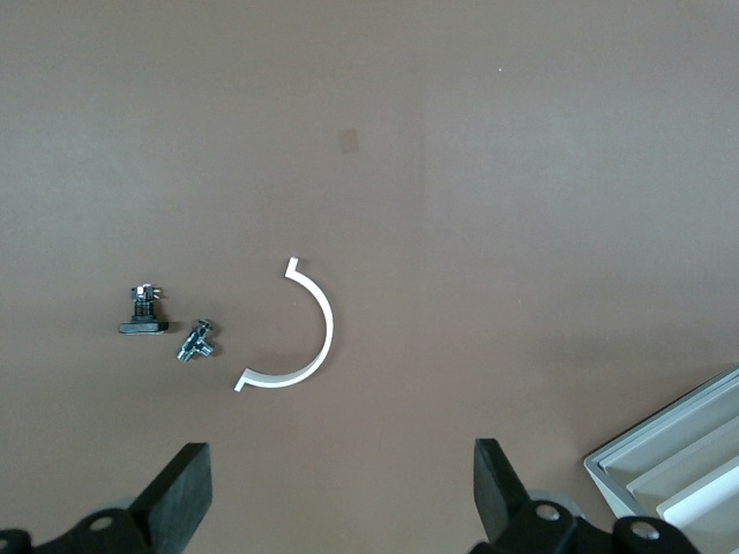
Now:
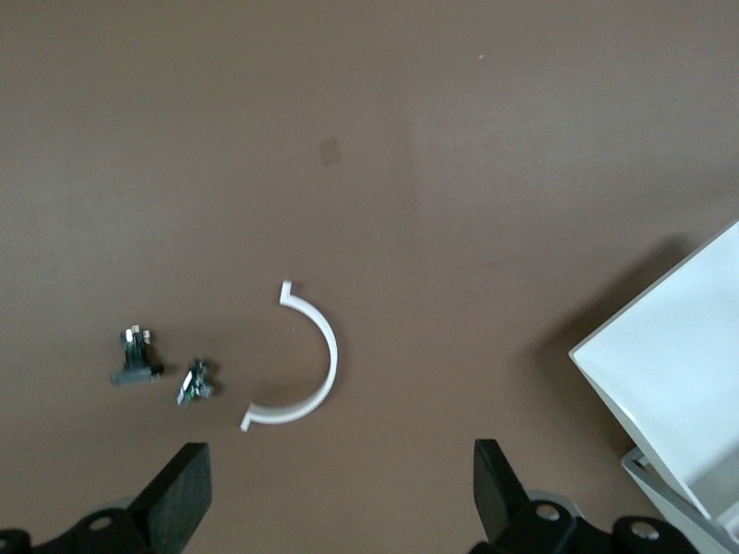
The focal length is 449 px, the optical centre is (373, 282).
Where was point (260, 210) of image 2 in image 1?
[277, 187]
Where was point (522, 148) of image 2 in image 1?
[528, 159]
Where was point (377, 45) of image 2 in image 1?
[404, 46]
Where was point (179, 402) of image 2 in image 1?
[180, 358]
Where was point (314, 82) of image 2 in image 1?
[342, 73]
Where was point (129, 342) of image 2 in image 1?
[139, 297]
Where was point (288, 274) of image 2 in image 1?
[295, 250]
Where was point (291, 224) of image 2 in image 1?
[304, 204]
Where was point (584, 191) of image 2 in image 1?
[580, 205]
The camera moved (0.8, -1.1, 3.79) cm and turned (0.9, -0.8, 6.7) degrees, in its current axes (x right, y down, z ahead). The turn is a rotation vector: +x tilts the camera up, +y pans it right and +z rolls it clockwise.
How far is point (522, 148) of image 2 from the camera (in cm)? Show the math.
Match in image 1: (528, 159)
Lens distortion: small
Corrected for the turn = (528, 159) rotated by (-0.9, 0.8, -6.7) degrees = (519, 148)
Parallax in x = 519 - 522 = -3 px, too small to triangulate
Depth ~ 55.5 cm
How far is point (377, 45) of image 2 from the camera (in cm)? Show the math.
Match in image 1: (404, 46)
Lens distortion: small
Corrected for the turn = (404, 46) rotated by (-0.9, 0.8, -6.7) degrees = (383, 52)
Parallax in y = 52 - 45 = 7 px, too small to triangulate
Depth ~ 53.1 cm
